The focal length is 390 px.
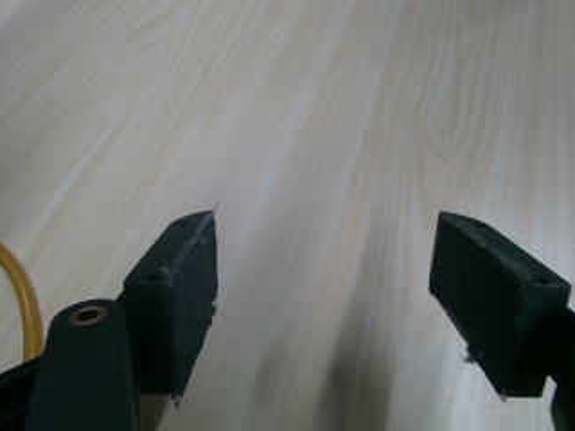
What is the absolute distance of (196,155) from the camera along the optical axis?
7.06 inches

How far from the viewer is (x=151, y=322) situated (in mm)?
71

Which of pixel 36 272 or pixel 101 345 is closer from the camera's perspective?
pixel 101 345

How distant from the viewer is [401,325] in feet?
0.438

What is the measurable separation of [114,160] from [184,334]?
0.130 metres

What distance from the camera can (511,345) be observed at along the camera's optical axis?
0.228 feet

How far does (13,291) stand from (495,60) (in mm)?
246

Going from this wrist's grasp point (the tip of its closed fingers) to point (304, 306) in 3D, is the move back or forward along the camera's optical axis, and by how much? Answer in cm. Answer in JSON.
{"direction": "forward", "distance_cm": 2.6}

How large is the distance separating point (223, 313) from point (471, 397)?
0.280 ft

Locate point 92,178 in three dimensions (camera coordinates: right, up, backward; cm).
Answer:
(-8.8, 1.7, -17.6)

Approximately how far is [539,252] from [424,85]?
0.319ft

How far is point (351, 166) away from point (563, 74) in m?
0.124

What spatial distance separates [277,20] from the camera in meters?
0.231

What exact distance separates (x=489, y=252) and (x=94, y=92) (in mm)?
206

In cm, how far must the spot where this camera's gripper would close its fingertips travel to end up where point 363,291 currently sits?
3.8

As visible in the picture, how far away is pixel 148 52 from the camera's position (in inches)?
8.74

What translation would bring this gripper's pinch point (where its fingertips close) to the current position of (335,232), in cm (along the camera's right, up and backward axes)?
(0.8, 0.1, -4.1)

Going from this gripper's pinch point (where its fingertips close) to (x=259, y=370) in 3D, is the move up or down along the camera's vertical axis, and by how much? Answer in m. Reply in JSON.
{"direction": "down", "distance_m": 0.044}

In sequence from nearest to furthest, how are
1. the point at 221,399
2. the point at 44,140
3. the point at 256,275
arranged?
the point at 221,399
the point at 256,275
the point at 44,140

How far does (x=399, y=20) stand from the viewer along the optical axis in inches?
8.84

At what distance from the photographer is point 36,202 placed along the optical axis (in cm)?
17.1

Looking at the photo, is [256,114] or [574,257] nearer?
[574,257]

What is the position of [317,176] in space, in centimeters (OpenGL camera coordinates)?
(1.3, 1.7, -16.9)

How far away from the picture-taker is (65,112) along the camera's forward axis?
0.200 m

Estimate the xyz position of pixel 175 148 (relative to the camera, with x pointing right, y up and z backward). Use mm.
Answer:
(-52, 31, -182)

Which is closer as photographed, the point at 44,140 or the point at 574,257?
the point at 574,257

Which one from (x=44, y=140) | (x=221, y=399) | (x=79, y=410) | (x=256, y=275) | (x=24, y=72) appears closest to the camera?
(x=79, y=410)
